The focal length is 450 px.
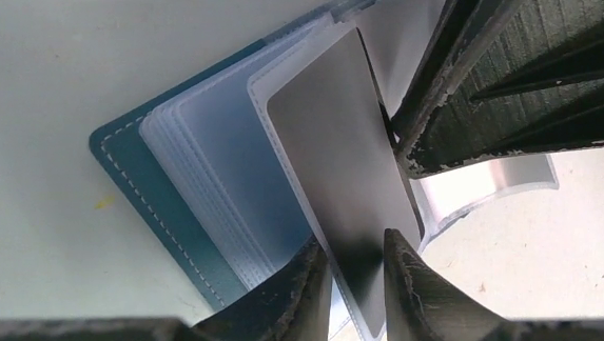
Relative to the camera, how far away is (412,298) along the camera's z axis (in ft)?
0.278

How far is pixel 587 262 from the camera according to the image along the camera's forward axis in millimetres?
254

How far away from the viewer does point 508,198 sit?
0.695 feet

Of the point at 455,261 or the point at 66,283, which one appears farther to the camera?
the point at 455,261

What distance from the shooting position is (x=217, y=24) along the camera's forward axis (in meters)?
0.141

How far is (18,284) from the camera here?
0.413 ft

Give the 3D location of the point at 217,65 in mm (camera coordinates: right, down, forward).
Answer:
(-25, -31, 142)

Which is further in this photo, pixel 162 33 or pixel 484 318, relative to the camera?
pixel 162 33

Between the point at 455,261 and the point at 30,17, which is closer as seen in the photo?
the point at 30,17

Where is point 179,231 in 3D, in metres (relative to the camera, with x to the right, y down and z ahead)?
(-0.036, 0.018, 0.141)

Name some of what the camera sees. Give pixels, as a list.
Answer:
- floppy clear plastic sleeve (366, 325)

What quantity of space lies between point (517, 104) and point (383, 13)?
6.6cm

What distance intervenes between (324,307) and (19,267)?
7.9 cm

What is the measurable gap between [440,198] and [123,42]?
0.408ft

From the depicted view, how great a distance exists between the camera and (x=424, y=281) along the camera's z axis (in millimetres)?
94

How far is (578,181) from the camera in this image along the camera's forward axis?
239 millimetres

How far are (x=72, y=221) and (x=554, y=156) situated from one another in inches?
8.66

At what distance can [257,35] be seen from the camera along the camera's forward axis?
0.147 meters
